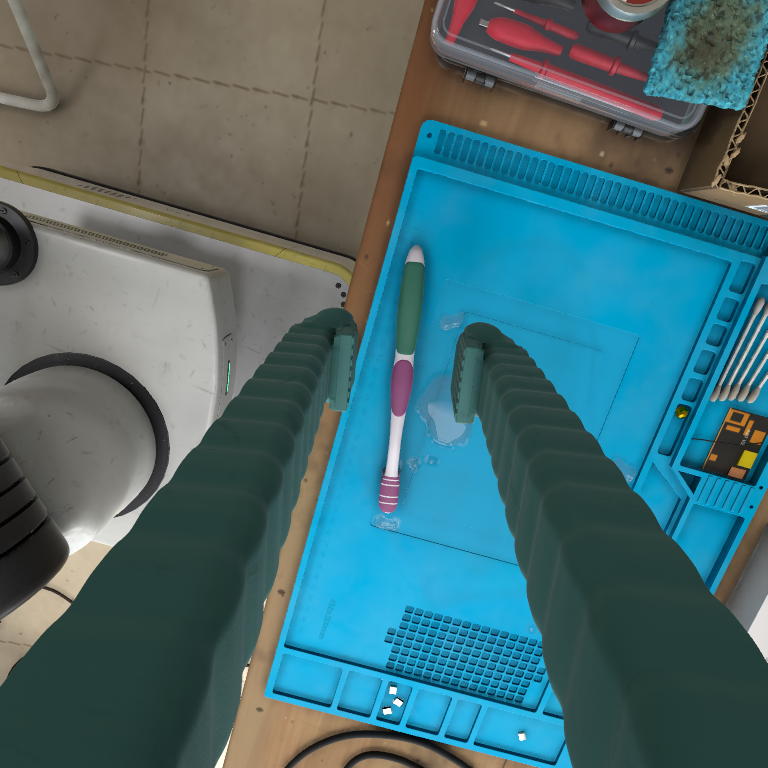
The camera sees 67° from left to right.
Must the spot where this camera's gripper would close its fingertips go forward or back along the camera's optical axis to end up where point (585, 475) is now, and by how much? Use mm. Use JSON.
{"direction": "back", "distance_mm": 163}

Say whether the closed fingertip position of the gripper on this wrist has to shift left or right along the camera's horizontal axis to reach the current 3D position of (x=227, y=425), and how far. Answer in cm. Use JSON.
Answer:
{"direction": "left", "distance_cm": 5.1}

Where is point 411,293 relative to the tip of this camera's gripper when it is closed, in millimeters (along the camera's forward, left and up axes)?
(69, -7, 47)

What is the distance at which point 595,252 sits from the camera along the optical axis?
37.5 centimetres

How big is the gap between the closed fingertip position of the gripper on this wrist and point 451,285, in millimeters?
104

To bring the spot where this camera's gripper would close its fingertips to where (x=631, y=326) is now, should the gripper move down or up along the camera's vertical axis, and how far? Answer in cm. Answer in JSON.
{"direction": "up", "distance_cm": 2.7}

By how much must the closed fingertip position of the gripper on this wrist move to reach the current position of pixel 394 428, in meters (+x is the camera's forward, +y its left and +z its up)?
(0.089, 0.004, -0.041)

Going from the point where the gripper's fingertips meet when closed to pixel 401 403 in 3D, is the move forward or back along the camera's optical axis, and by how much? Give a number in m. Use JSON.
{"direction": "forward", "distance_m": 0.084}

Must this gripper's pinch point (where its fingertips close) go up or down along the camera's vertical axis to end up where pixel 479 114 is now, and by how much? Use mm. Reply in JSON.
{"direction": "up", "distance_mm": 156}

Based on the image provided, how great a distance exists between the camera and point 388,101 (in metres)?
1.045

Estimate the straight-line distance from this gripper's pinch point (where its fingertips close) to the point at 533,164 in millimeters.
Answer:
163

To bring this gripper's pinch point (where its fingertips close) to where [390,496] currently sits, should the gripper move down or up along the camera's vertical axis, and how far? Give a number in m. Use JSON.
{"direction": "down", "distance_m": 0.090}

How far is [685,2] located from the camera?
0.290 meters

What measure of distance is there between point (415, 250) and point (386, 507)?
178mm

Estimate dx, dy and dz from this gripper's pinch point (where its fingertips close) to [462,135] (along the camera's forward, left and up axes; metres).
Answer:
(0.057, -0.038, 0.143)

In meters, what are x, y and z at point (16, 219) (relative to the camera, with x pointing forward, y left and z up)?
(0.611, 0.387, 0.173)

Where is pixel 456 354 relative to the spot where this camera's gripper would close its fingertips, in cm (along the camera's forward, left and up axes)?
(-0.4, -2.6, 0.4)

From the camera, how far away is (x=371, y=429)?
16.21 inches
